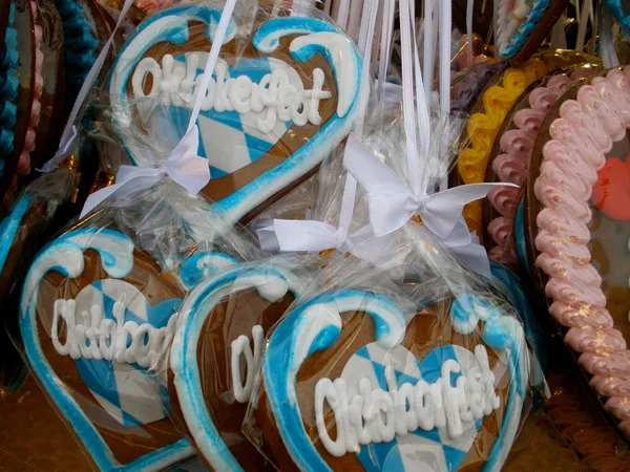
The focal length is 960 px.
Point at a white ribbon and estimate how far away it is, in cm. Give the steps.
Location: (404, 200)
Edges: (343, 165), (461, 215)
Apparent span = √((461 - 343)² + (215 - 165)²) = 128 px
Actual span ≈ 6.2 cm
Distance from the camera = focal length × actual span / apparent span = 960 × 6.2 / 128 = 46.5 cm
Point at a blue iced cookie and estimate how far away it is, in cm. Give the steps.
Location: (242, 101)
Edges: (109, 82), (355, 111)
Apparent span = √((355 - 109)² + (111 - 82)²) = 248 px
Actual span ≈ 13.3 cm
Distance from the camera = focal length × actual span / apparent span = 960 × 13.3 / 248 = 51.5 cm
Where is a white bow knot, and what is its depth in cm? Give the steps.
Location: (150, 176)
Edges: (83, 206), (203, 157)
Apparent span = √((203 - 83)² + (206 - 157)²) = 130 px
Actual span ≈ 6.6 cm
Distance from the camera = focal length × actual span / apparent span = 960 × 6.6 / 130 = 48.7 cm
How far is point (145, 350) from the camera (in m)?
0.460
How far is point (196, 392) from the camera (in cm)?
43.4
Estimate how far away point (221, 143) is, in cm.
51.5
